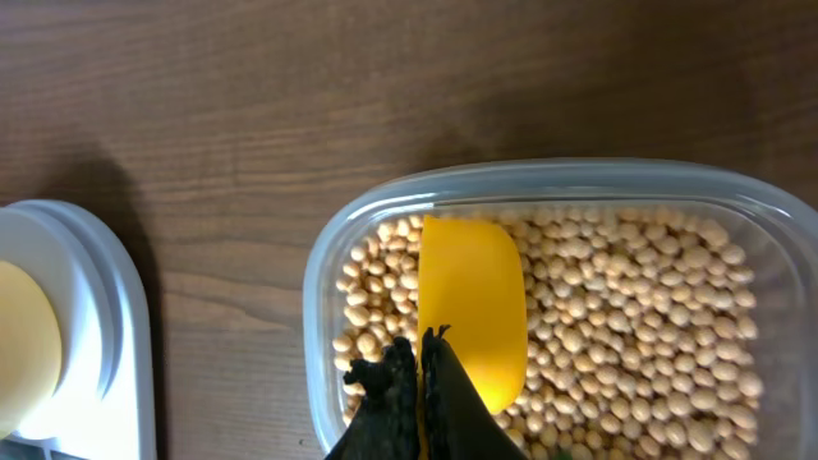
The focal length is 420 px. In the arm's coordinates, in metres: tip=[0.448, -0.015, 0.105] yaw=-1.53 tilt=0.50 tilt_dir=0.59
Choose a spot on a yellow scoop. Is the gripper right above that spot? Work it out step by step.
Yellow scoop: at (487, 330)
Where the gripper would land: (470, 297)
Gap right in the image ≈ 0.016 m
Gap up in the image ≈ 0.006 m (measured in the arm's xy plane; from this camera angle, the point appears below the landing spot)
Image right, in the arm's axes = (cos(yaw), sin(yaw)) = (cos(-1.53), sin(-1.53)) = (0.041, -0.999)
Image up, in the arm's axes = (-sin(yaw), cos(yaw)) = (0.999, 0.041)
Move = gap right × image right + gap up × image up = 0.016 × (0.041, -0.999) + 0.006 × (0.999, 0.041) = (0.007, -0.016) m
Target = tip + move = (0.448, -0.015) + (0.007, -0.016) = (0.455, -0.031) m
Length of the move = √(0.007² + (-0.016)²) = 0.017 m
Lined up (within 0.02 m)? 0.017 < 0.02, so yes
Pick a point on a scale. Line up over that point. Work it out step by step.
Scale: at (95, 422)
Where the gripper would land: (470, 297)
Gap right in the image ≈ -0.228 m
Gap up in the image ≈ -0.087 m
Image right, in the arm's axes = (cos(yaw), sin(yaw)) = (cos(-1.53), sin(-1.53)) = (0.041, -0.999)
Image up, in the arm's axes = (-sin(yaw), cos(yaw)) = (0.999, 0.041)
Move = gap right × image right + gap up × image up = -0.228 × (0.041, -0.999) + (-0.087) × (0.999, 0.041) = (-0.096, 0.224) m
Target = tip + move = (0.448, -0.015) + (-0.096, 0.224) = (0.352, 0.209) m
Length of the move = √((-0.096)² + 0.224²) = 0.244 m
Lined up before the move (within 0.02 m)? 0.244 ≥ 0.02, so no
